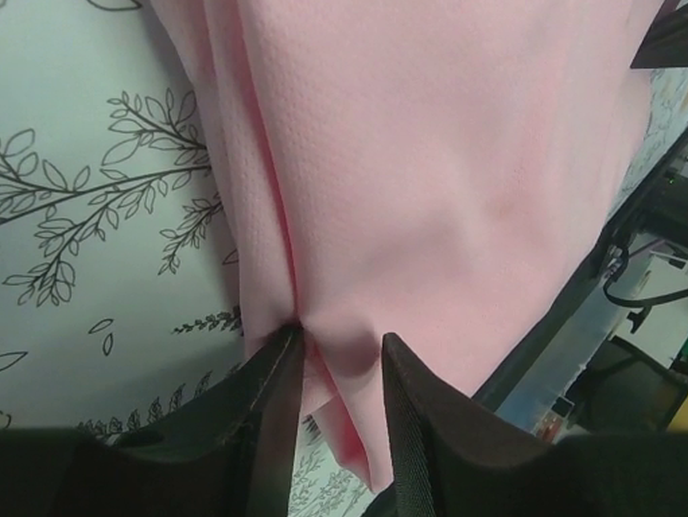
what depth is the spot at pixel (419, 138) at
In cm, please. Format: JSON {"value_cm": 12}
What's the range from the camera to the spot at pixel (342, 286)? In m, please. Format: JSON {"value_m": 0.13}
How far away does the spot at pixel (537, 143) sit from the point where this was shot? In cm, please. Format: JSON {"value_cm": 16}
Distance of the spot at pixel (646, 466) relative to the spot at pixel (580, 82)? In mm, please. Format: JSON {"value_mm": 167}
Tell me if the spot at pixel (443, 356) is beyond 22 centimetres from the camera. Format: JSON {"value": false}
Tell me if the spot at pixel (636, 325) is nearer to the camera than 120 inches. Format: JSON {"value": true}
